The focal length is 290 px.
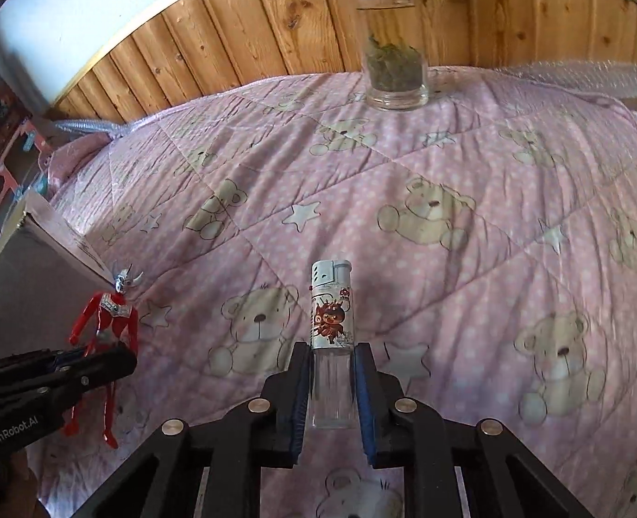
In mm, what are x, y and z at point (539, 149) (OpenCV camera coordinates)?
(191, -101, 181)

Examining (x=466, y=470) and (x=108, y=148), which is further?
(x=108, y=148)

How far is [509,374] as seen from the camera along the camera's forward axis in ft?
0.352

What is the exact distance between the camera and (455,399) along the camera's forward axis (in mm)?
110

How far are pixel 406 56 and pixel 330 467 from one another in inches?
12.52

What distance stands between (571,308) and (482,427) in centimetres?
11.1

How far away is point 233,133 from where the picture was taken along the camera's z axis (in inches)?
12.05

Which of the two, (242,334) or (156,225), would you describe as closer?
(242,334)

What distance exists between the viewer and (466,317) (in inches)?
5.11

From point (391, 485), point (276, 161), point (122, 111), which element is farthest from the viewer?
point (122, 111)

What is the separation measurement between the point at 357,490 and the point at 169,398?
0.410 ft

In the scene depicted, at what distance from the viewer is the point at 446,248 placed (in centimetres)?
15.5

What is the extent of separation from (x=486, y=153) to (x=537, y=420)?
0.194m

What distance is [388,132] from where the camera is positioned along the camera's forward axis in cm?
23.1

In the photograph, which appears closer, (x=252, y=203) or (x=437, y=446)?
(x=437, y=446)

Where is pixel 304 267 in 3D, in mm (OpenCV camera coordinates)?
(-9, 5, 173)

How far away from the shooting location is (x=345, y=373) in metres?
0.113

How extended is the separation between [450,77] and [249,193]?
0.282m

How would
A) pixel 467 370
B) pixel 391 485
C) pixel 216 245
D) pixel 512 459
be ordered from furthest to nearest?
pixel 216 245 > pixel 467 370 > pixel 391 485 > pixel 512 459

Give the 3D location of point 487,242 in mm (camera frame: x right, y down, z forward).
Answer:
(101, -11, 150)

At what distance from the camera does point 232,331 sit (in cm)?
16.2

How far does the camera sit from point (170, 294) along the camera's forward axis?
19.2 centimetres

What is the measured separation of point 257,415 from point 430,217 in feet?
0.492
